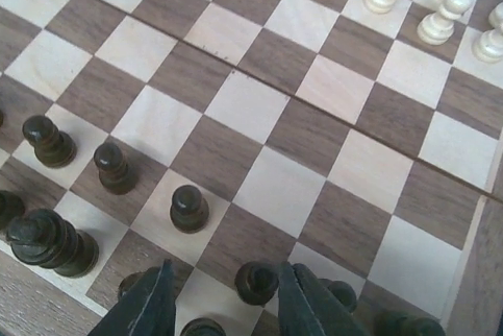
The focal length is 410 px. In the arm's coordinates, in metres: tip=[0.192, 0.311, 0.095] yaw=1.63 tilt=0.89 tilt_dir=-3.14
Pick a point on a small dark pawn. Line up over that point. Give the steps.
Small dark pawn: at (189, 212)
Spot straight below the gripper: (215, 306)
Offset right in the picture ≈ -0.010 m
Offset up in the picture ≈ 0.030 m
Picture right, in the arm's axes = (cos(yaw), sin(yaw)) = (cos(1.63), sin(1.63)) = (-0.059, 0.998)
Picture up, in the arm's axes = (-sin(yaw), cos(yaw)) = (-0.998, -0.059)
Move = offset right × picture right + offset up × picture up = -0.010 × (-0.059, 0.998) + 0.030 × (-0.998, -0.059) = (-0.029, -0.012) m
New position = tip + move = (0.192, 0.311) + (-0.029, -0.012) = (0.163, 0.299) m
Distance to move = √((-0.029)² + (-0.012)²) = 0.031 m
Lined up already (within 0.02 m)? 0.031 ≥ 0.02, so no
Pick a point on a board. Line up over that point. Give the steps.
Board: at (438, 105)
Spot straight below the gripper: (215, 306)
Offset right in the picture ≈ 0.105 m
Offset up in the picture ≈ 0.089 m
Picture right, in the arm's axes = (cos(yaw), sin(yaw)) = (cos(1.63), sin(1.63)) = (-0.059, 0.998)
Picture up, in the arm's axes = (-sin(yaw), cos(yaw)) = (-0.998, -0.059)
Move = offset right × picture right + offset up × picture up = 0.105 × (-0.059, 0.998) + 0.089 × (-0.998, -0.059) = (-0.095, 0.100) m
New position = tip + move = (0.192, 0.311) + (-0.095, 0.100) = (0.097, 0.411) m
Distance to move = √((-0.095)² + 0.100²) = 0.138 m
Lined up already (within 0.02 m)? 0.138 ≥ 0.02, so no
